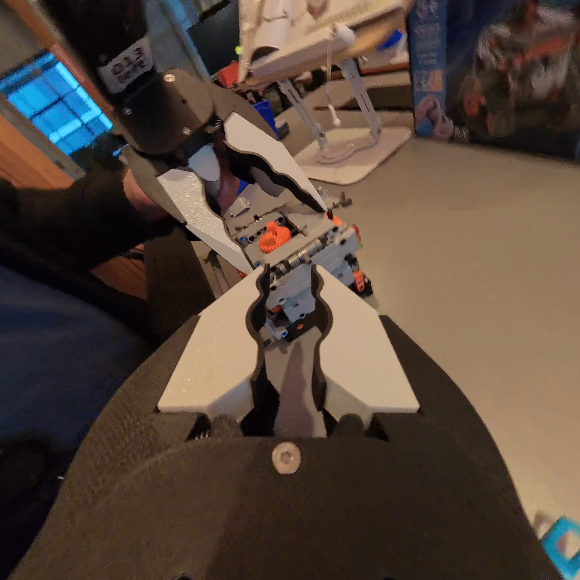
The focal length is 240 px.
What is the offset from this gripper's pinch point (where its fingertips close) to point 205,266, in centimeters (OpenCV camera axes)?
(-14.7, -2.6, 26.9)

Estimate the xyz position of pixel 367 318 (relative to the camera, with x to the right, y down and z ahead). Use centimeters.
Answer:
(3.0, 1.1, 9.2)

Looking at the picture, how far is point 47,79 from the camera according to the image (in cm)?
402.0

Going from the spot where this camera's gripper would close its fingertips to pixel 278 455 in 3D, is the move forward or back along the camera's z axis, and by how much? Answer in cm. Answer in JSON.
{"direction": "back", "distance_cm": 10.2}

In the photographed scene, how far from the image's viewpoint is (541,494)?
0.136m

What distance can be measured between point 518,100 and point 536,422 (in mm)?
325

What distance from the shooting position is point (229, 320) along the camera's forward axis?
0.090 metres

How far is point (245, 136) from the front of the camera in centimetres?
18.7

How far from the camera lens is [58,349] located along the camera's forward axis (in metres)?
0.209

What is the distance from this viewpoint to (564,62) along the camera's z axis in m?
0.220

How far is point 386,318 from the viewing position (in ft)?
0.305

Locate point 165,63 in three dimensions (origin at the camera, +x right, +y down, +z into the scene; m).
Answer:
(-2.448, -4.465, 4.793)

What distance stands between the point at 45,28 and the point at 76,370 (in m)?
5.491

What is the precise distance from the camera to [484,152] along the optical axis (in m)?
0.321

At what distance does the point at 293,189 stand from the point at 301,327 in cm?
13.2

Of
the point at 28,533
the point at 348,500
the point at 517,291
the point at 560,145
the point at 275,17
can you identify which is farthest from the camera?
the point at 275,17

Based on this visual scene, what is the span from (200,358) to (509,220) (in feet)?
1.040

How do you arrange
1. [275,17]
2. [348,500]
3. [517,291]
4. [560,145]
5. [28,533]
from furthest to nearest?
[275,17]
[560,145]
[517,291]
[28,533]
[348,500]

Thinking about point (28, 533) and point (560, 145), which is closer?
point (28, 533)

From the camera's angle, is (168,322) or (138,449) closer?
(138,449)

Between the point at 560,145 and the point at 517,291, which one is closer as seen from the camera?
the point at 517,291

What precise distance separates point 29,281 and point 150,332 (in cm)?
13.3

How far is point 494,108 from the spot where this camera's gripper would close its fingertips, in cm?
34.3

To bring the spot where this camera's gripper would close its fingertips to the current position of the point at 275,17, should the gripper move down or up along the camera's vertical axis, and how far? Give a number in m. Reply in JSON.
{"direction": "up", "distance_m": 0.376}

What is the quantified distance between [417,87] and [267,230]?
1.129 feet

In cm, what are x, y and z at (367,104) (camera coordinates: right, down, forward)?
(12.5, -29.6, 39.0)

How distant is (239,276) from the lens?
0.366 metres
